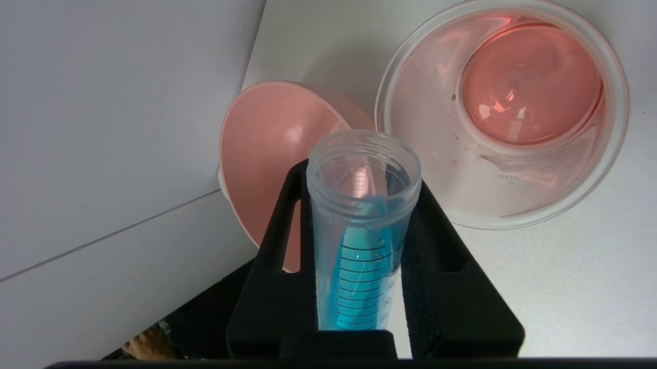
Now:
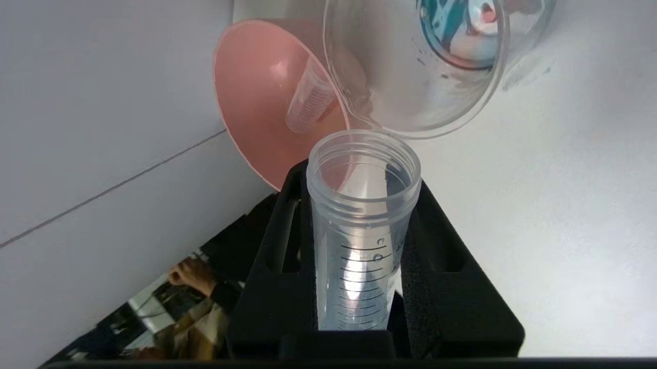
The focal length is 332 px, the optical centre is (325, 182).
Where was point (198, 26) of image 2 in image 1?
[210, 83]
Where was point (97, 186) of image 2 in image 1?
[62, 242]
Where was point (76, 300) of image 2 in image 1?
out of view
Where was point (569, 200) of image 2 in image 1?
[613, 303]
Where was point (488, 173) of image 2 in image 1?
[515, 264]
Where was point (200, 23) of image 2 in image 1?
[212, 80]
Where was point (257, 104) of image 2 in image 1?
[262, 167]
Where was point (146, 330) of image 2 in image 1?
out of view
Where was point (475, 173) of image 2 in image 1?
[499, 263]
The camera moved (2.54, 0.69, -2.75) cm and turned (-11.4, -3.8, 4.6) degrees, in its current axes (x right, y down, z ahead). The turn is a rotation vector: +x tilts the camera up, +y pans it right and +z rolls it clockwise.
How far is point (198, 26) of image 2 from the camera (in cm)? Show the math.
In image 1: (210, 83)
Lens distortion: small
With the camera's turn undone = (210, 83) rotated by (11.4, 3.8, -4.6) degrees = (215, 18)
Shift in x = 215 - 198 = 17 px
Pixels from centre = 215 - 325 = -110 px
Depth = (focal length × move right - pixels from centre × move ahead) / shift = (332 × 2.54 - (-110) × (-2.75)) / 17 = (843.28 - 302.5) / 17 = 540.78 / 17 = 31.8 cm
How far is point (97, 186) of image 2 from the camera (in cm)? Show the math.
In image 1: (62, 242)
Lens distortion: small
With the camera's turn undone = (62, 242) rotated by (11.4, 3.8, -4.6) degrees = (104, 193)
Shift in x = 104 - 97 = 7 px, too small to triangulate
Depth by eye ≈ 35.6 cm
